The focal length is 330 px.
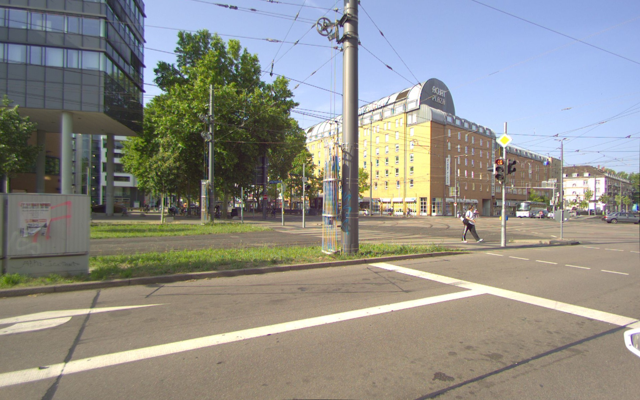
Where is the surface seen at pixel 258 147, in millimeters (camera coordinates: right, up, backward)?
(-7641, 6345, -39280)

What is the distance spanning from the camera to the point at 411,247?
32.5 ft

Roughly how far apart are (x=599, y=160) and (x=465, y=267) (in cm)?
3093

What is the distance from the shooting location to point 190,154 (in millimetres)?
39440

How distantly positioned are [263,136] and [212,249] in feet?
87.8

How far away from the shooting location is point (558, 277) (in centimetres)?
670

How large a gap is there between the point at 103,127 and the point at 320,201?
1591 inches

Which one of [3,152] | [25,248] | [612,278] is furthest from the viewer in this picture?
[3,152]

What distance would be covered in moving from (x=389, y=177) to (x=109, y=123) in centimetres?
5764

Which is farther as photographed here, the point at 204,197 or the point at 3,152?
the point at 204,197

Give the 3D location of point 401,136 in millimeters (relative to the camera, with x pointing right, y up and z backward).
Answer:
(18024, 14598, -75128)

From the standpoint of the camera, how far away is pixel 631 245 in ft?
41.8

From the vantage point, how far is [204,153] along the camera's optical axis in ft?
114

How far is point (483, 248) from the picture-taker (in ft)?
34.5

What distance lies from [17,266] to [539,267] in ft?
34.4

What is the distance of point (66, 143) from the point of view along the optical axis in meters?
31.3

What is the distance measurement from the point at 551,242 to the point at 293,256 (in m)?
11.1

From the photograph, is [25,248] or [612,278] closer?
[25,248]

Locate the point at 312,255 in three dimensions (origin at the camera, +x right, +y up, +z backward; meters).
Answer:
(-0.24, -1.25, -8.06)

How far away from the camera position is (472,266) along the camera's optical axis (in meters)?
7.56

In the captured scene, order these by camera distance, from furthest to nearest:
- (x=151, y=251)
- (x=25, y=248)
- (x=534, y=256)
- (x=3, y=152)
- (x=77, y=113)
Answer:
(x=77, y=113), (x=3, y=152), (x=151, y=251), (x=534, y=256), (x=25, y=248)

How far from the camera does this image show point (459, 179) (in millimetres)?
77342

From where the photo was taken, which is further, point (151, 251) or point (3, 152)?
point (3, 152)
